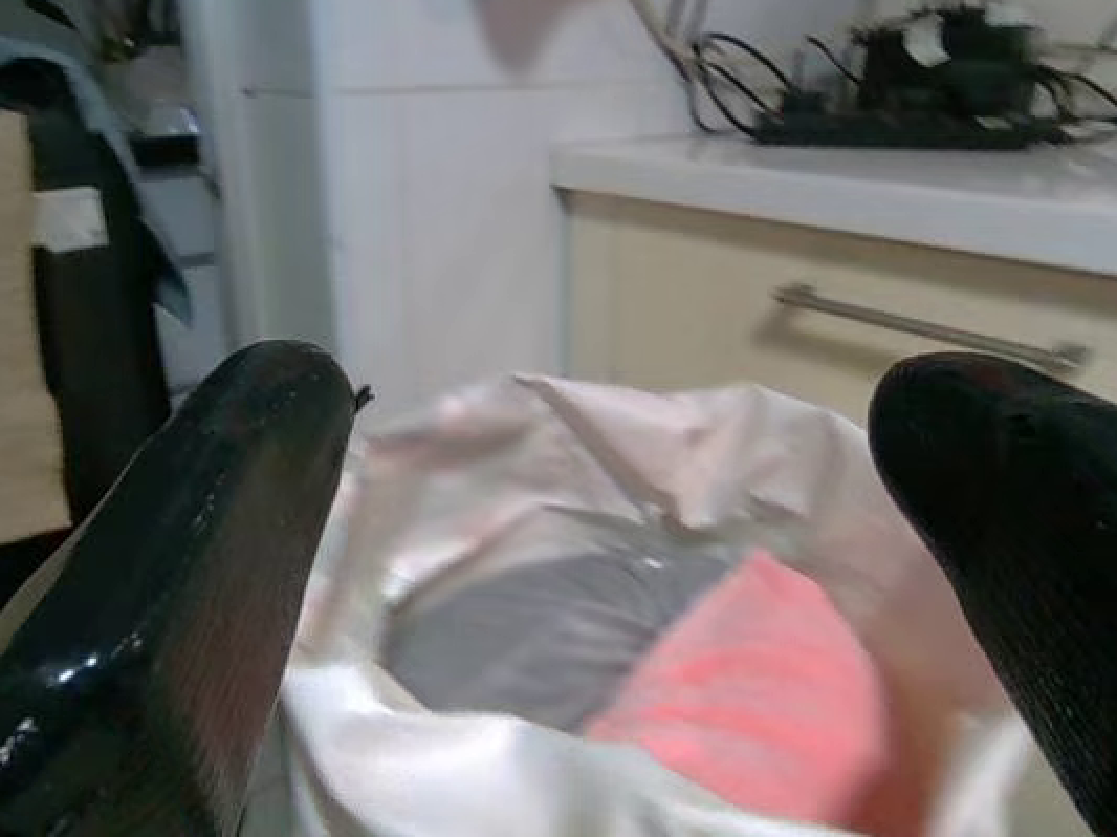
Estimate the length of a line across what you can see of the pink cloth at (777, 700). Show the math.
Actual size ~ 13.5 cm
Edges: (663, 637), (883, 760)
Size in pixels = sqrt((883 - 663)**2 + (760 - 637)**2) = 252 px
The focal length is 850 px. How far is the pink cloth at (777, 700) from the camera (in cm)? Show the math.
Depth = focal length * actual size / size in pixels = 850 * 13.5 / 252 = 45.5 cm
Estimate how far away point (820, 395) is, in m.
0.606
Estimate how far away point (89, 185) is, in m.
0.673
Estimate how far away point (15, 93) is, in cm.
70.8
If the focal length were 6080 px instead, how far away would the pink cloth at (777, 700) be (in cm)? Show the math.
Depth = focal length * actual size / size in pixels = 6080 * 13.5 / 252 = 325.7 cm
